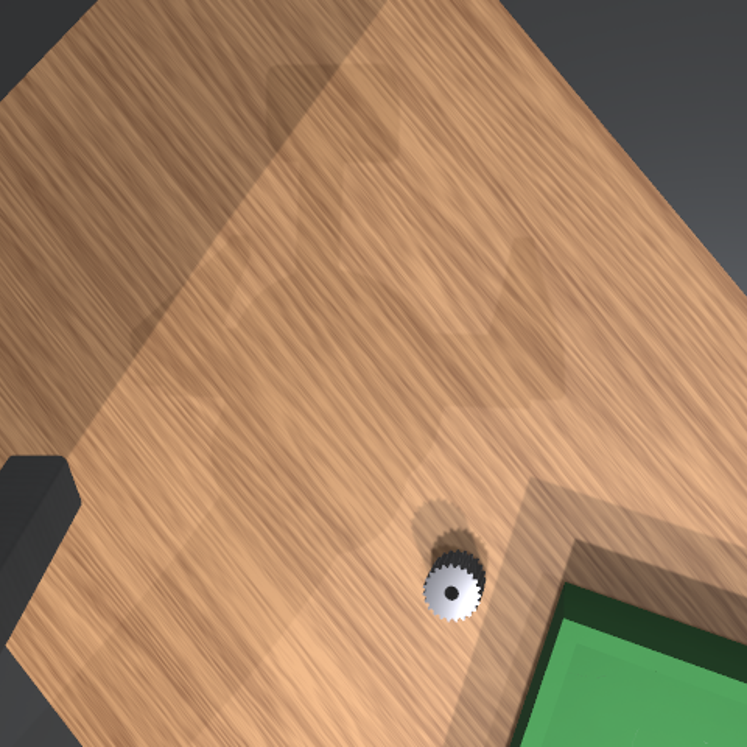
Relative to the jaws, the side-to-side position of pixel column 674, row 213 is 3.5 inches to the right.
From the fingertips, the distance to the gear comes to 9.9 inches.
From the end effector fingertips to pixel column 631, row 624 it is 10.0 inches.
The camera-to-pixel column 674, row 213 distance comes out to 13.0 inches.
